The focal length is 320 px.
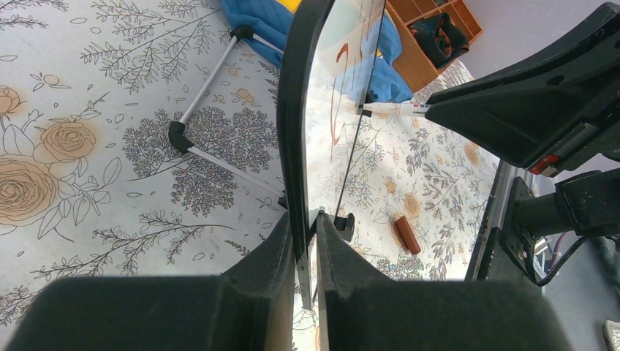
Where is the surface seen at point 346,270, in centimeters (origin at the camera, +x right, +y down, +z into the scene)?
(0.9, 2.3, 8.0)

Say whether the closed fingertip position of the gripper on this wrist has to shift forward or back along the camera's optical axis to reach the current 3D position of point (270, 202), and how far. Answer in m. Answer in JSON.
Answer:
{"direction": "forward", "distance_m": 0.115}

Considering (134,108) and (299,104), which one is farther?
(134,108)

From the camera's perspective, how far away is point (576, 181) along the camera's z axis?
45.1 cm

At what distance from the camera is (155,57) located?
0.252 m

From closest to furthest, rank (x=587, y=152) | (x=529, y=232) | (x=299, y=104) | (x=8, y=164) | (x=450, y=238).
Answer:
(x=299, y=104)
(x=8, y=164)
(x=587, y=152)
(x=450, y=238)
(x=529, y=232)

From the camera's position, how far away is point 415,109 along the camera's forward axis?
242 millimetres

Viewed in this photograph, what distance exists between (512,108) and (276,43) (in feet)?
0.741

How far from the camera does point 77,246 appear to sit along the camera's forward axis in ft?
0.586

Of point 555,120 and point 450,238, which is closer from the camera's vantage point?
point 555,120

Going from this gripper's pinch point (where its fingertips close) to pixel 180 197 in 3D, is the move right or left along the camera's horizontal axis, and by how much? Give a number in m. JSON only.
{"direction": "left", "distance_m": 0.091}

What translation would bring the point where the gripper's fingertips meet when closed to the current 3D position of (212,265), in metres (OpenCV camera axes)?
(-0.067, 0.042, 0.069)

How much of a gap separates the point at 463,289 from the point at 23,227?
0.220 metres

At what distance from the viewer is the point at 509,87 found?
207 mm

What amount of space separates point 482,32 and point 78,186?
78.2cm

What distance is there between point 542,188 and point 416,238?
1.549 feet

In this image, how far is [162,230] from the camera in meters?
0.208

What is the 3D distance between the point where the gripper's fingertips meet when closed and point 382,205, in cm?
21.3

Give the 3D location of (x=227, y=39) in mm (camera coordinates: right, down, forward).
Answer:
(-82, -135, 304)

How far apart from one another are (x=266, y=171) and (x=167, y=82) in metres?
0.106

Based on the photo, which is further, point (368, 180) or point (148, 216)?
point (368, 180)

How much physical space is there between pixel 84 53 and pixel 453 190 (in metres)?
0.443

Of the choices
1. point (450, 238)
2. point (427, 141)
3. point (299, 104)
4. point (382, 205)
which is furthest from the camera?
point (427, 141)

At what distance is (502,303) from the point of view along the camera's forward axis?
0.032m

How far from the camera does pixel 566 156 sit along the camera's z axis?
0.212 metres

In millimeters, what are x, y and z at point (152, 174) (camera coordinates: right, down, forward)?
(-111, -3, 218)

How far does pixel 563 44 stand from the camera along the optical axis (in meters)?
0.204
